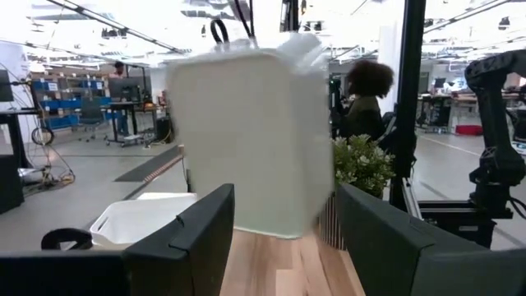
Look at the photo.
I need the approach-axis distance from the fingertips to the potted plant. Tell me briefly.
About 38.6 centimetres along the axis.

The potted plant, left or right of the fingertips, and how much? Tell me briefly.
Should be 18.1 centimetres to the right.

